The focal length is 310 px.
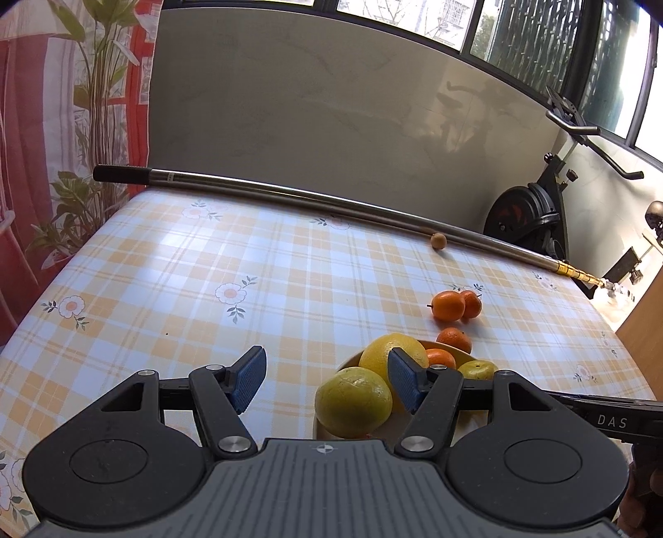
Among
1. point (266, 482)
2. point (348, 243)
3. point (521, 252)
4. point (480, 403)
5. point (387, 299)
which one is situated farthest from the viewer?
point (521, 252)

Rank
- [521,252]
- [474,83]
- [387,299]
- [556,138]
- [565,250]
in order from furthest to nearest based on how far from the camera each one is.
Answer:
[556,138] → [474,83] → [565,250] → [521,252] → [387,299]

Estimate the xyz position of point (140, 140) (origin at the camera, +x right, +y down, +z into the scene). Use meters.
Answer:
(-0.544, -0.409, 0.729)

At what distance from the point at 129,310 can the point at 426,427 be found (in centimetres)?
27.3

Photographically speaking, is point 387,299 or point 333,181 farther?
point 333,181

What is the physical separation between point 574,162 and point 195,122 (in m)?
1.892

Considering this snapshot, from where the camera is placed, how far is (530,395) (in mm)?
72

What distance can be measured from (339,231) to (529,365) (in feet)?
1.057

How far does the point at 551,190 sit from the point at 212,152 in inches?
61.85

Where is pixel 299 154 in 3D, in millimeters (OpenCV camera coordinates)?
(-124, -591, 1380)

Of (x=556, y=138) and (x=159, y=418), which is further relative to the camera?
(x=556, y=138)

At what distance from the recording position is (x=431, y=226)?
51.2cm

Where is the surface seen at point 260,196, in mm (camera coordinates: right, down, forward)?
(-103, -132, 473)

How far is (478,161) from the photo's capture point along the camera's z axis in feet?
4.530

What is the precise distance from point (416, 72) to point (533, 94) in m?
0.716

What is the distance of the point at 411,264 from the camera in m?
0.430

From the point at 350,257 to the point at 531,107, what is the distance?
1.559 metres

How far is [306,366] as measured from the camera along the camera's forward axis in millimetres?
253

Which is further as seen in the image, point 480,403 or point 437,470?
point 480,403

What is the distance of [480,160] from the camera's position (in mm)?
1378

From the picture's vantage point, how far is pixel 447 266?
0.451 metres

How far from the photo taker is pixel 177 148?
1.319 m

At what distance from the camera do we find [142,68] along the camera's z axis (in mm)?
593
